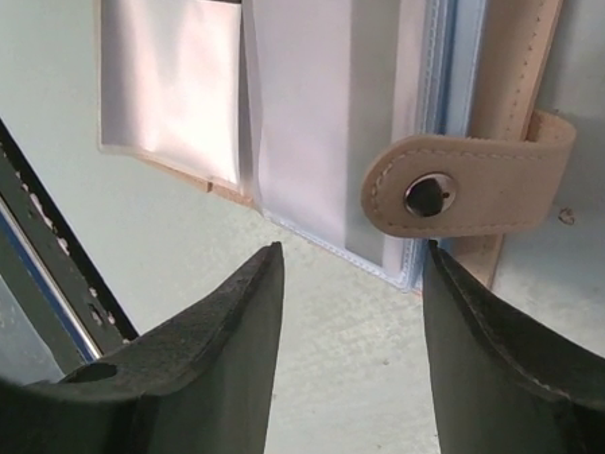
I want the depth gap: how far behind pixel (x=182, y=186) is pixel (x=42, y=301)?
roughly 158 mm
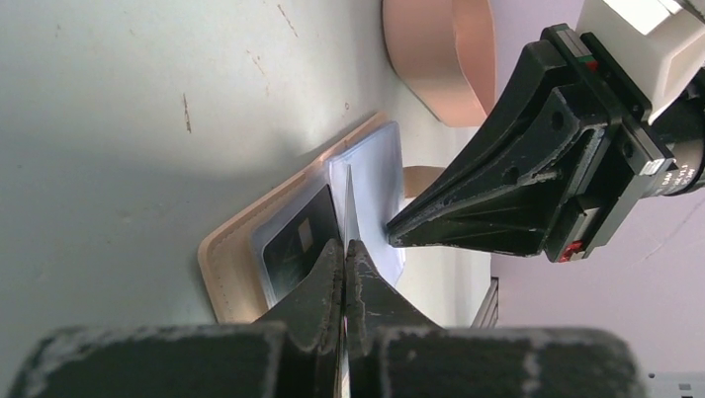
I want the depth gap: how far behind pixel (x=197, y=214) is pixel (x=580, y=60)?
roughly 48 mm
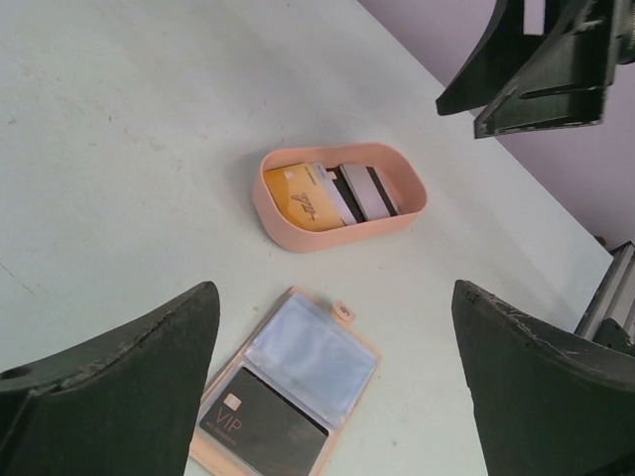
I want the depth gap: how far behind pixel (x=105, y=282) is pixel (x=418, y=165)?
roughly 234 mm
